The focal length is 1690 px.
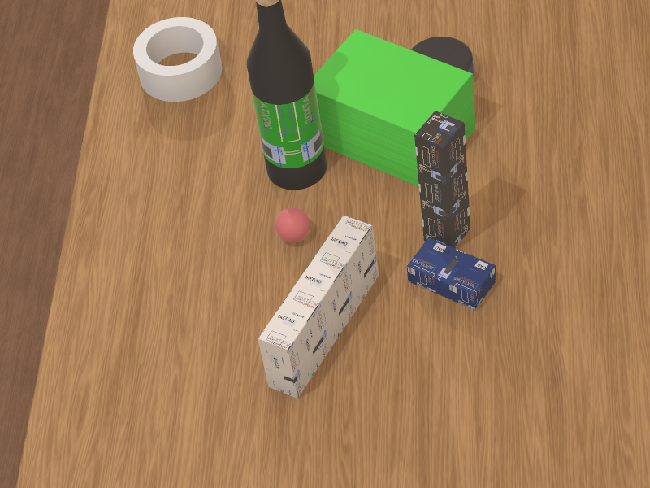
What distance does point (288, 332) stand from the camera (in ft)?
6.04

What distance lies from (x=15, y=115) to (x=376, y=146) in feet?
5.44

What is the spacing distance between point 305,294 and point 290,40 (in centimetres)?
30.0

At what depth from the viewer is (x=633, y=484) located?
1.78 meters

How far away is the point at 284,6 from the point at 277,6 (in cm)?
42.0

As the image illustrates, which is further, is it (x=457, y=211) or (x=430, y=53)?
(x=430, y=53)

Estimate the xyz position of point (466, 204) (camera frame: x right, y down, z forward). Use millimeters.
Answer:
(167, -46, 1991)

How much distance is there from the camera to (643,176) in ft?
6.75

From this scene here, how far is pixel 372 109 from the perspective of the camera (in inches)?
80.35

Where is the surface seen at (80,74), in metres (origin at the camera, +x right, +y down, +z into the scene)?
(-0.523, -0.363, 3.624)

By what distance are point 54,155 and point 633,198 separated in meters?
1.72

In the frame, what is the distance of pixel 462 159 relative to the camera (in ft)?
6.33

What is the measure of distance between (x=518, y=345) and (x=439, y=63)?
38.4 centimetres

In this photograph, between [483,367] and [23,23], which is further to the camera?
[23,23]

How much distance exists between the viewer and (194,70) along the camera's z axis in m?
2.19

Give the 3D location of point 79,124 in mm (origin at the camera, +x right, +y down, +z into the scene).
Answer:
(-512, -248, 3525)

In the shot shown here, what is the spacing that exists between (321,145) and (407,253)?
17.8 cm

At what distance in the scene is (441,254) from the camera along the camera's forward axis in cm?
197.2

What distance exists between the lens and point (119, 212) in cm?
210.8

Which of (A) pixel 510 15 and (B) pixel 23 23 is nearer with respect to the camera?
(A) pixel 510 15

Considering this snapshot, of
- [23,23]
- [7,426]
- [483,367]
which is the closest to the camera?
[483,367]

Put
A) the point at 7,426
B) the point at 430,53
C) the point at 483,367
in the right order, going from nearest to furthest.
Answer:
the point at 483,367 < the point at 430,53 < the point at 7,426

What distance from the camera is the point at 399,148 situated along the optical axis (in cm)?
205.0
